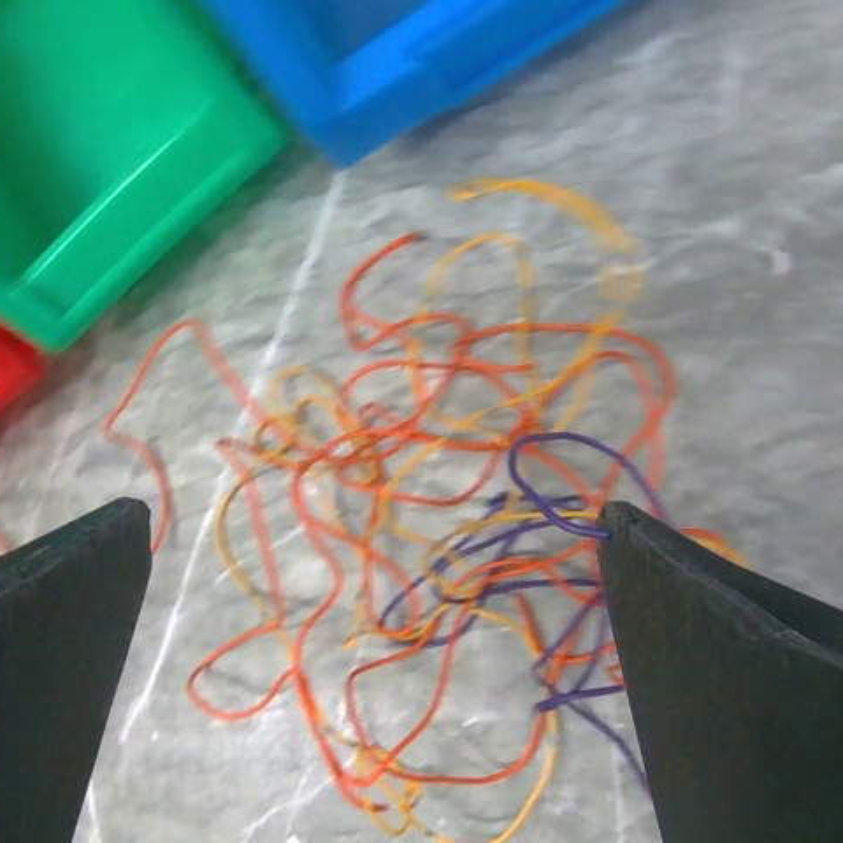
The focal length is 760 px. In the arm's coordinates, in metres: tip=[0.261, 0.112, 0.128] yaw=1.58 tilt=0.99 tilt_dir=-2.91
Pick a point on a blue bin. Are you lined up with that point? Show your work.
Blue bin: at (366, 65)
Spot straight below the gripper: (496, 499)
Offset right in the picture ≈ -0.025 m
Offset up in the picture ≈ 0.129 m
Picture right, in the arm's axes = (cos(yaw), sin(yaw)) = (cos(1.58), sin(1.58)) = (-0.009, 1.000)
Picture up, in the arm's axes = (-sin(yaw), cos(yaw)) = (-1.000, -0.009)
Move = offset right · picture right + offset up · picture up = -0.025 · (-0.009, 1.000) + 0.129 · (-1.000, -0.009) = (-0.129, -0.026) m
Goal = tip + move = (0.261, 0.112) + (-0.129, -0.026) = (0.132, 0.086) m
Distance to move = √((-0.129)² + (-0.026)²) = 0.132 m
Lined up (within 0.02 m)? 0.132 ≥ 0.02, so no
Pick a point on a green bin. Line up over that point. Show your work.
Green bin: at (46, 127)
Spot straight below the gripper: (496, 499)
Offset right in the picture ≈ -0.192 m
Offset up in the picture ≈ 0.159 m
Picture right, in the arm's axes = (cos(yaw), sin(yaw)) = (cos(1.58), sin(1.58)) = (-0.009, 1.000)
Picture up, in the arm's axes = (-sin(yaw), cos(yaw)) = (-1.000, -0.009)
Move = offset right · picture right + offset up · picture up = -0.192 · (-0.009, 1.000) + 0.159 · (-1.000, -0.009) = (-0.157, -0.193) m
Goal = tip + move = (0.261, 0.112) + (-0.157, -0.193) = (0.104, -0.081) m
Distance to move = √((-0.157)² + (-0.193)²) = 0.249 m
Lined up already (within 0.02 m)? 0.249 ≥ 0.02, so no
